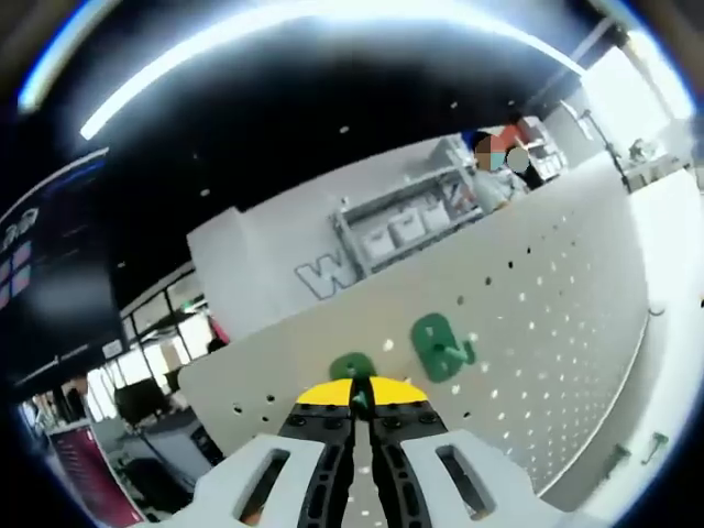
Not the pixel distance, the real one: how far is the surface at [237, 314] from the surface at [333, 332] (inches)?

Approximately 98.3 in.

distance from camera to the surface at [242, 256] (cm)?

Approximately 235.4 cm.

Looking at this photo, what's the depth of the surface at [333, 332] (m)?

Approximately 0.123 m.

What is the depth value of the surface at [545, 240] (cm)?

Approximately 14.7 cm.

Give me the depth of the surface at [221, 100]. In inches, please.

Approximately 50.0 in.

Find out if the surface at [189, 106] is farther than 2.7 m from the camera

No.

